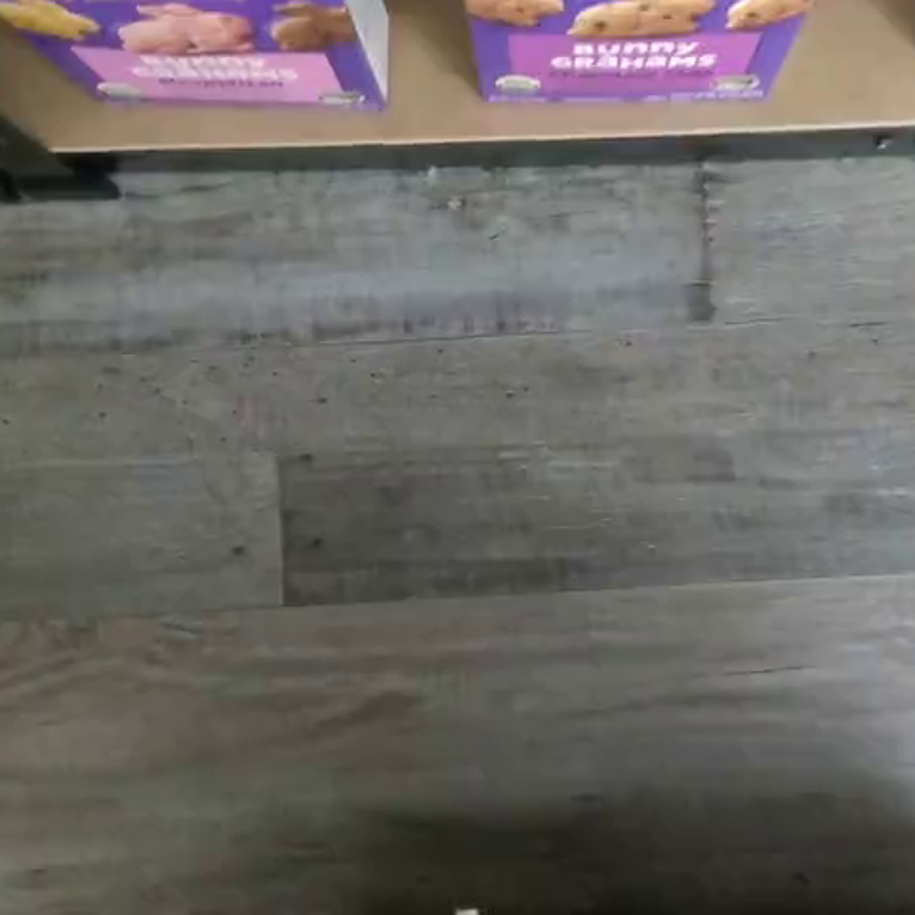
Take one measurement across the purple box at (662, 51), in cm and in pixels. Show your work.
Actual span ≈ 13.5 cm
Opposite edges: (475, 51), (788, 51)
Apparent span = 788 − 475 = 313 px
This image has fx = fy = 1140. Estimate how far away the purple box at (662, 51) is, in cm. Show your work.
Depth = focal length × actual span / apparent span = 1140 × 13.5 / 313 = 49.2 cm
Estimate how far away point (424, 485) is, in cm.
62.4
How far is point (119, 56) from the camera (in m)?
0.49
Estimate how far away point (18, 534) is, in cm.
62.6
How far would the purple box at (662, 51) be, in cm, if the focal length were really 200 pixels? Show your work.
Depth = focal length × actual span / apparent span = 200 × 13.5 / 313 = 8.6 cm
